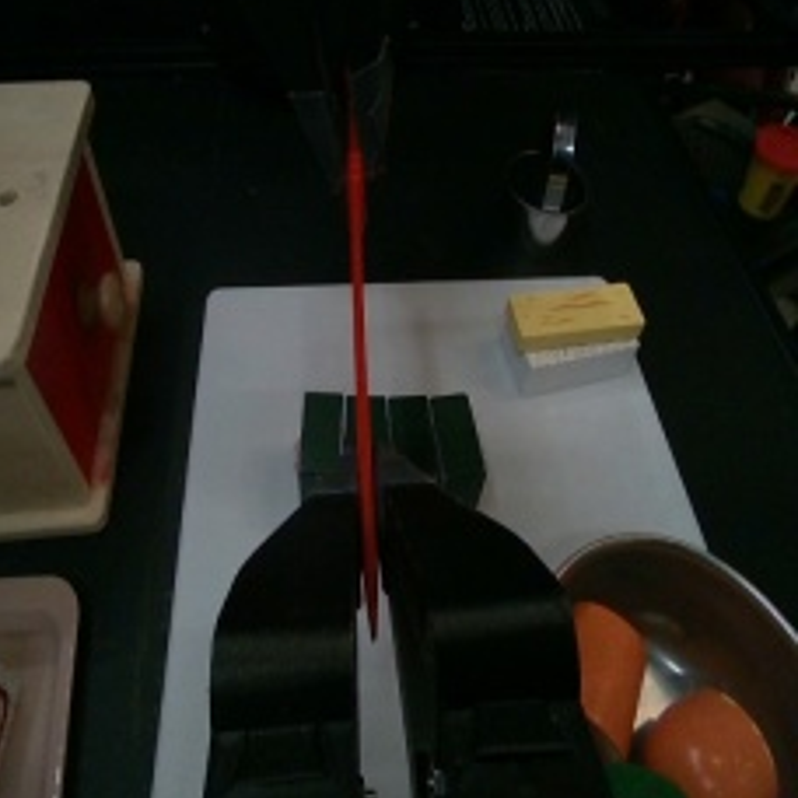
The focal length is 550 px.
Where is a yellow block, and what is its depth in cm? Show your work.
Pixel: (610, 313)
Endpoints: (509, 324), (638, 310)
Span in the image = √((638 − 509)² + (324 − 310)²) = 130 px
Real span ≈ 7.7 cm
Distance from the camera = focal length × real span ÷ span in the image = 550 × 7.7 ÷ 130 = 32.6 cm
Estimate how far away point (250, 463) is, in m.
0.307
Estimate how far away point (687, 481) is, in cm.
30.6
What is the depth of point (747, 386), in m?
0.339
